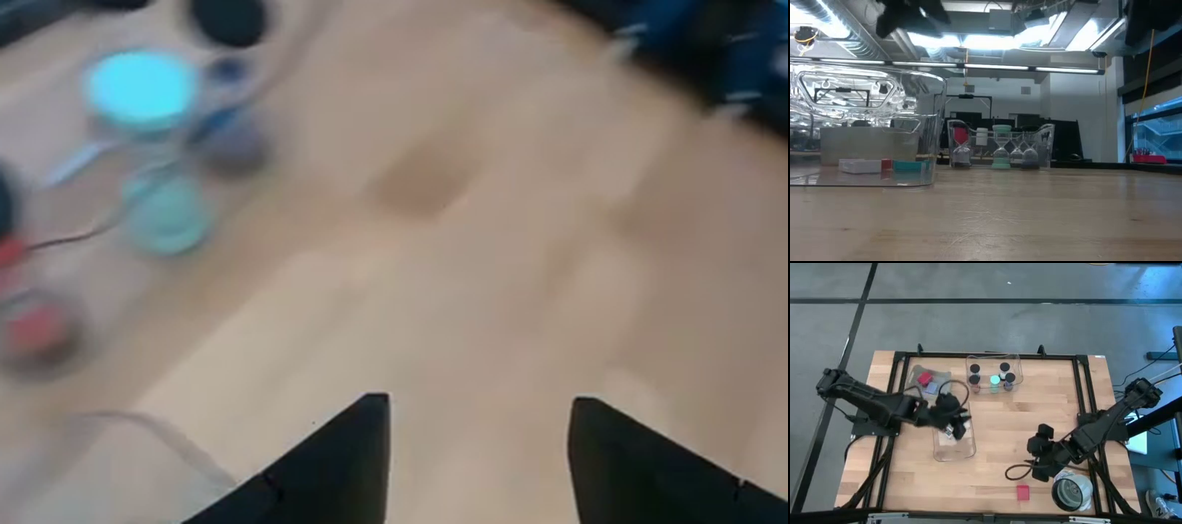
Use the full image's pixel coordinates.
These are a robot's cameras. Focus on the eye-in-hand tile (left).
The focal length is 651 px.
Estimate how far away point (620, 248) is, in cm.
43.9
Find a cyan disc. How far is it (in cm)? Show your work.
Pixel: (145, 91)
Opposite edges: (87, 93), (195, 93)
Size in pixels = 195 - 87 = 108 px
True size ≈ 4.5 cm
Distance from the camera = focal length · true size / size in pixels = 651 · 4.5 / 108 = 27.1 cm
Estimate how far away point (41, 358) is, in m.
0.311
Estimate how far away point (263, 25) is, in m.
0.324
